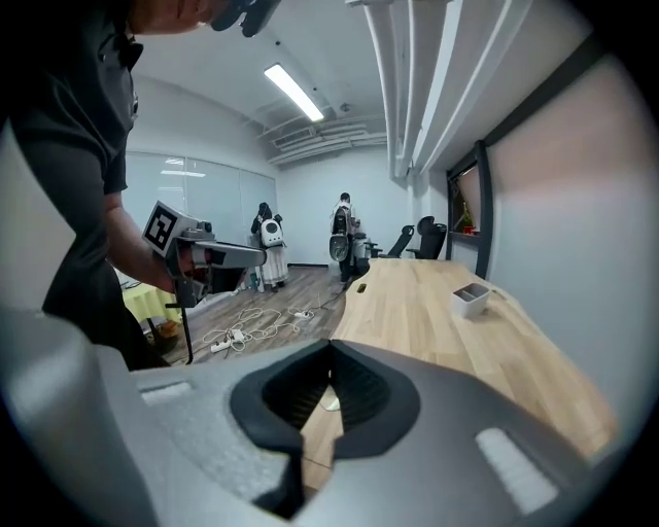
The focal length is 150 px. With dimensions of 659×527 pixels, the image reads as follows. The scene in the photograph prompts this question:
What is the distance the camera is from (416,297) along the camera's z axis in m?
0.609

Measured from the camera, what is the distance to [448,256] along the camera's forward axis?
204.7 cm

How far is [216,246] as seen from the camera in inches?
7.38

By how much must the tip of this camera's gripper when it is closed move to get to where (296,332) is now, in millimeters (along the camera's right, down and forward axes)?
(-370, 725, 1487)

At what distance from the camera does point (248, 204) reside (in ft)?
9.631

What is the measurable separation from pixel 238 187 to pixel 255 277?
1.807 m

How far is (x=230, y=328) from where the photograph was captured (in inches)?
62.83

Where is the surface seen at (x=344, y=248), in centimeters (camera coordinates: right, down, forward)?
(25.3, -24.6, 279.2)

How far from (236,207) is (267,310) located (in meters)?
2.071

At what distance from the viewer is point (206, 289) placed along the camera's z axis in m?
0.215

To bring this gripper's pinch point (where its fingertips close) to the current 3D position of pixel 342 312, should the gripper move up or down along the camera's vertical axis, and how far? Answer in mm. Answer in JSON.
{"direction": "down", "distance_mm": 613}

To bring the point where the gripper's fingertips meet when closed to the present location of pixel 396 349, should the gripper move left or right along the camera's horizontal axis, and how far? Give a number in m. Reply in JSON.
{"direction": "right", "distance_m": 0.179}

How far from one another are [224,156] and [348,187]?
2.601 metres

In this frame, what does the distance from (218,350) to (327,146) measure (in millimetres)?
3916

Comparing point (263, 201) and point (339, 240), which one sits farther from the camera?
point (263, 201)

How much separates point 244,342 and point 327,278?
215.1 centimetres

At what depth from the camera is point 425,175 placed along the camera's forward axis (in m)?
2.048

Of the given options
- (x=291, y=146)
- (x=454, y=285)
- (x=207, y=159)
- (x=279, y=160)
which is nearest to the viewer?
(x=454, y=285)

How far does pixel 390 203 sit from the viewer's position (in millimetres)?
3089

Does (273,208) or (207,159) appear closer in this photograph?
(207,159)

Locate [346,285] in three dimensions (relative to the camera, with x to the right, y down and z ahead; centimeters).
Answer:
(29.8, 43.8, 285.1)

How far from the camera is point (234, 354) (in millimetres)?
1206

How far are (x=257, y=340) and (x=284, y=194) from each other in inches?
137.84

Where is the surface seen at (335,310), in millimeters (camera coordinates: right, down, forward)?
(63, 653, 2042)

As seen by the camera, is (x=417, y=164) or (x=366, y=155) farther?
(x=366, y=155)

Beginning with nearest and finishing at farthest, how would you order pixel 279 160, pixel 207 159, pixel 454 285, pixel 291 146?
pixel 454 285, pixel 207 159, pixel 291 146, pixel 279 160

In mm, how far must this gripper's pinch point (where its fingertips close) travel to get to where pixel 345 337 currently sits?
364
